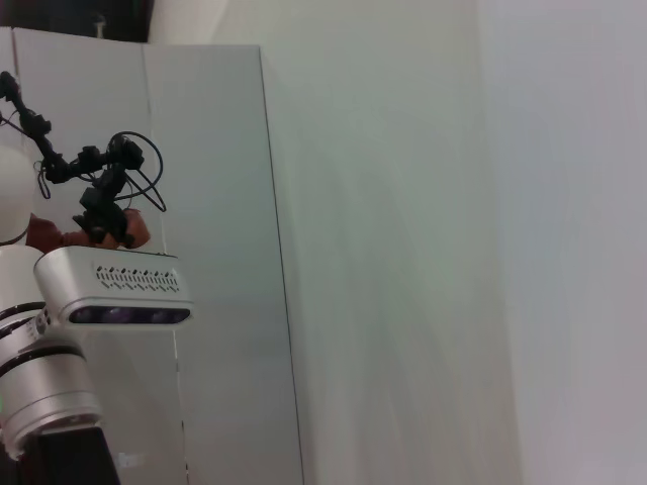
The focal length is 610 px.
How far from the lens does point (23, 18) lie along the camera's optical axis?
3394mm

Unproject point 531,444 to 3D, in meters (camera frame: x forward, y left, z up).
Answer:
(0.767, -0.249, -0.248)

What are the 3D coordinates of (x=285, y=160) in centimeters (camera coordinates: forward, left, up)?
(145.8, 10.6, 20.1)

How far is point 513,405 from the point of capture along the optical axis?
790mm

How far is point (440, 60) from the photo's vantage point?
33.47 inches

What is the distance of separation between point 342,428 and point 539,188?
79.1 centimetres

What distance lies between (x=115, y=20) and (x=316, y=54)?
2.719 metres

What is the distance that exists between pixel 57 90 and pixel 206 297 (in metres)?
0.584

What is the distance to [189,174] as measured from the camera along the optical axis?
1483mm

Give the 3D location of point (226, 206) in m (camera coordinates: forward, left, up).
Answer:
(1.508, 0.254, 0.093)

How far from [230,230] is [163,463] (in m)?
0.580

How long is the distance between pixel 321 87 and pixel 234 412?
2.698ft

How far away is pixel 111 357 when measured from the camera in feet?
4.783

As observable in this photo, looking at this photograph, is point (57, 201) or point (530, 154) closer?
point (530, 154)

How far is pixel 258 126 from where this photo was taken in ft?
5.048

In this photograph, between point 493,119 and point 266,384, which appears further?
point 266,384

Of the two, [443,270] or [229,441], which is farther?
[229,441]

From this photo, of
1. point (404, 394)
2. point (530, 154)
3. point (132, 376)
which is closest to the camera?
point (530, 154)

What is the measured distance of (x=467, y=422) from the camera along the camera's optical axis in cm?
88.6

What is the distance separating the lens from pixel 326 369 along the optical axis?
53.66 inches

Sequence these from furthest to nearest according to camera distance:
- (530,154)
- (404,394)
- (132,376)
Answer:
(132,376)
(404,394)
(530,154)

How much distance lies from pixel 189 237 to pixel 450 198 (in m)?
0.802

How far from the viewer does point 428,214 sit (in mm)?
926
